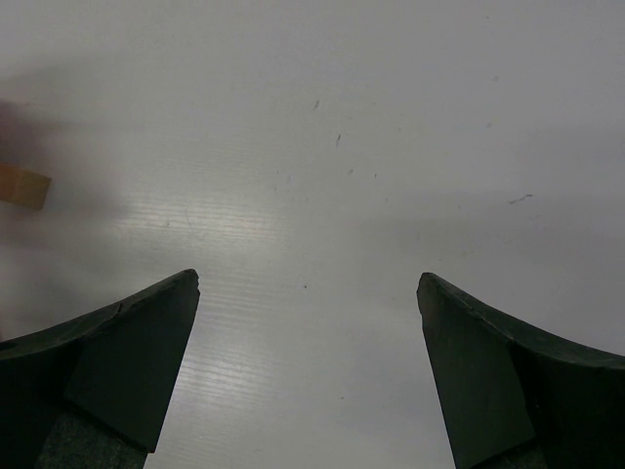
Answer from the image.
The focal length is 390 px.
(1) The tan block at (21, 187) is less than 0.2 m from camera, true? Write 1 for yes and 0 for no.
Solution: 0
(2) The point at (432, 397) is less than 0.6 m from camera, true? Write 1 for yes and 0 for no.
Solution: 1
(3) The point at (127, 222) is less than 0.24 m from camera, true? Write 1 for yes and 0 for no.
Solution: 0
(4) The point at (435, 185) is less than 0.1 m from camera, true? Write 1 for yes and 0 for no.
Solution: 0
